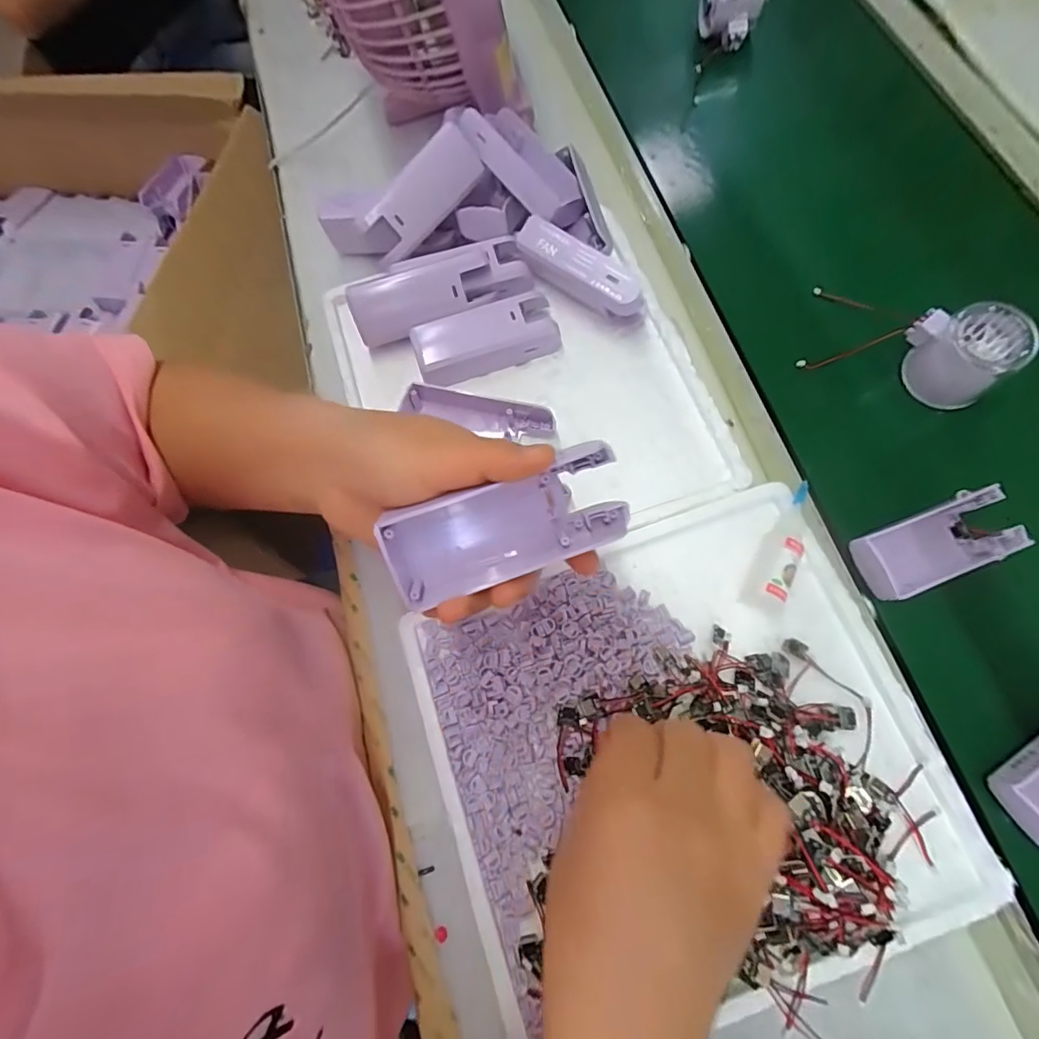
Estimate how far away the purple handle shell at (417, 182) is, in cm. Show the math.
Opposite edges: (477, 152), (383, 260)
True span ≈ 10.9 cm
Apparent span = √((477 − 383)² + (260 − 152)²) = 143 px
Focal length ≈ 510 px
Distance = focal length × true span / apparent span = 510 × 10.9 / 143 = 38.9 cm
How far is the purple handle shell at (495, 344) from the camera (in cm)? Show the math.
Opposite edges: (416, 361), (554, 320)
True span ≈ 11.0 cm
Apparent span = √((554 − 416)² + (361 − 320)²) = 144 px
Distance = focal length × true span / apparent span = 510 × 11.0 / 144 = 39.0 cm
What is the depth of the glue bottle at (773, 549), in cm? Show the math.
Opposite edges: (806, 482), (758, 609)
True span ≈ 8.6 cm
Apparent span = √((806 − 758)² + (609 − 482)²) = 136 px
Distance = focal length × true span / apparent span = 510 × 8.6 / 136 = 32.2 cm
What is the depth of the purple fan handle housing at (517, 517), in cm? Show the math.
Opposite edges: (378, 545), (615, 460)
True span ≈ 11.7 cm
Apparent span = √((615 − 378)² + (545 − 460)²) = 252 px
Distance = focal length × true span / apparent span = 510 × 11.7 / 252 = 23.7 cm
